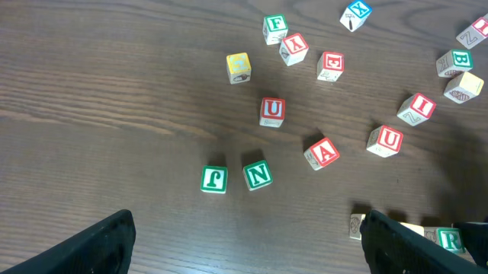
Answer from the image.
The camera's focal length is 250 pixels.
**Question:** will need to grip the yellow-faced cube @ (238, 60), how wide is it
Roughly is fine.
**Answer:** It's about 33 millimetres across.

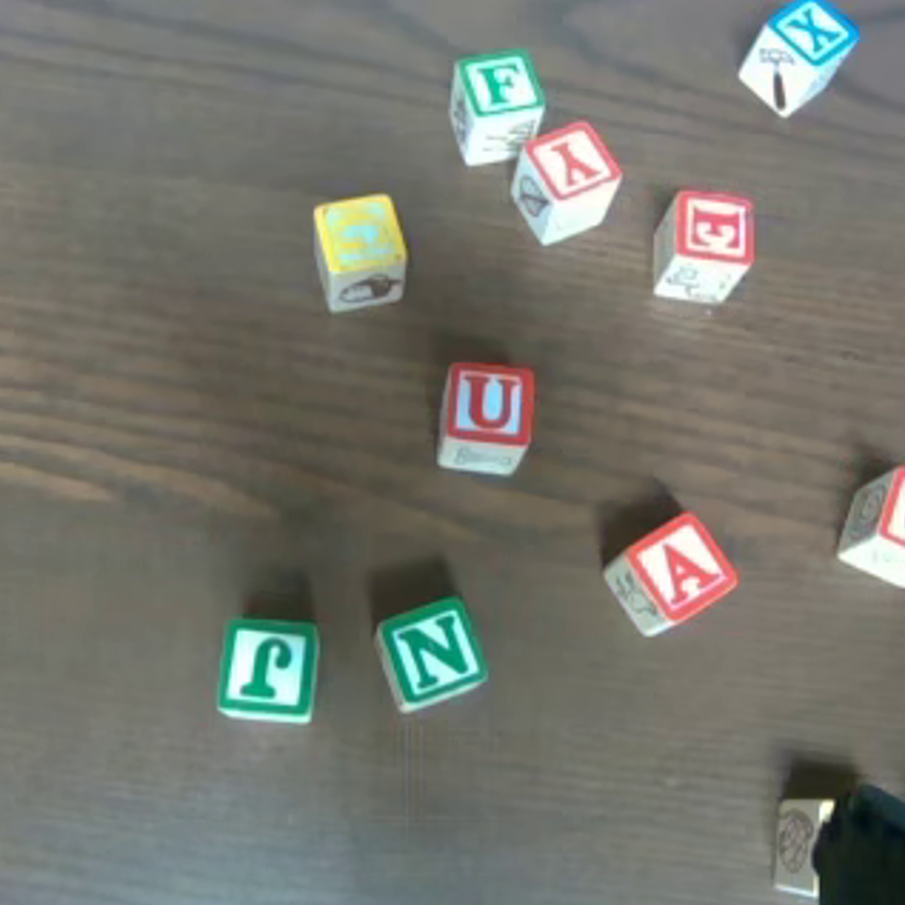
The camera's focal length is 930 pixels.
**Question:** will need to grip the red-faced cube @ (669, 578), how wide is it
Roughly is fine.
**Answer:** It's about 39 millimetres across.

